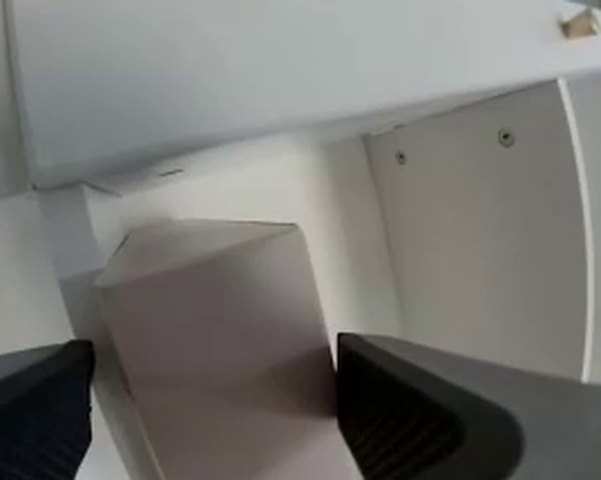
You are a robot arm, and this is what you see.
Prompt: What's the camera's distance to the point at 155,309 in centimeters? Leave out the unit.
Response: 7.1

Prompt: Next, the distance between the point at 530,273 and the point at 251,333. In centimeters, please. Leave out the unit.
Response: 30.5

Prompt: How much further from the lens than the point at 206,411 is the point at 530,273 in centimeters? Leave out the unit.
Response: 21.4

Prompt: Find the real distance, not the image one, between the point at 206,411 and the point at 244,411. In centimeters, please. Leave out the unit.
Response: 1.0

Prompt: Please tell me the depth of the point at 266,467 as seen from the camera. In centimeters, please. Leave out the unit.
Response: 8.8

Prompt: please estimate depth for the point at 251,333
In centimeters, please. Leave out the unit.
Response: 8.2

